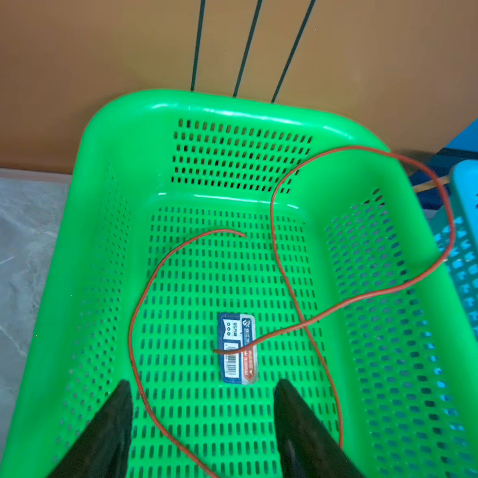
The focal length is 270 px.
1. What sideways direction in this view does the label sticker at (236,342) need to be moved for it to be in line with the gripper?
left
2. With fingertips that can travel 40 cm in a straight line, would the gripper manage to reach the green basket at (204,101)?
yes
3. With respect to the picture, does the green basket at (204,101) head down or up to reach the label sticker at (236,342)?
down
